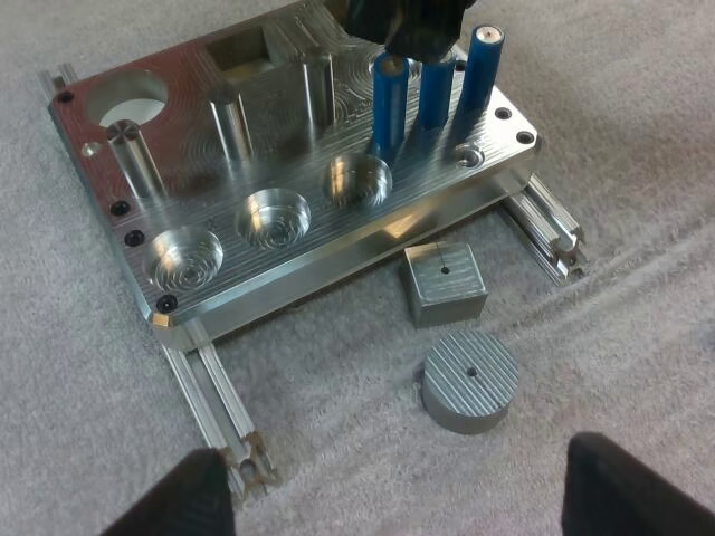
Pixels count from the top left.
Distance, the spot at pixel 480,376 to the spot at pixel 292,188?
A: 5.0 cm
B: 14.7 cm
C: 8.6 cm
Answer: B
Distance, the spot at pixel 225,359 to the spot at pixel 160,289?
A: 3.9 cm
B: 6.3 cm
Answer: B
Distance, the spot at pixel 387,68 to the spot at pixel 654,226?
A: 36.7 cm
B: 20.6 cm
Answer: B
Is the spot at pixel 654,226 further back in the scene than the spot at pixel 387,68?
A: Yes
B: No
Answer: A
